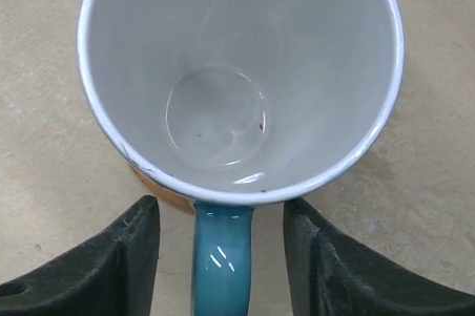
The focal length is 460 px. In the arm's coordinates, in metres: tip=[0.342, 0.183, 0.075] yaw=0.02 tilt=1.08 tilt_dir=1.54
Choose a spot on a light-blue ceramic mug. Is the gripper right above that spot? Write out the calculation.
Light-blue ceramic mug: at (240, 56)
Where the gripper would land: (220, 204)
Gap right in the picture ≈ 0.010 m
Gap up in the picture ≈ 0.063 m
Picture right, in the arm's axes = (cos(yaw), sin(yaw)) = (cos(0.02), sin(0.02)) = (1.000, 0.020)
Picture up, in the arm's axes = (-sin(yaw), cos(yaw)) = (-0.020, 1.000)
Move = gap right × picture right + gap up × picture up = 0.010 × (1.000, 0.020) + 0.063 × (-0.020, 1.000) = (0.009, 0.063) m
New position = tip + move = (0.342, 0.183) + (0.009, 0.063) = (0.351, 0.246) m
Length of the move = √(0.009² + 0.063²) = 0.064 m
Lined up (within 0.02 m)? 0.064 ≥ 0.02, so no
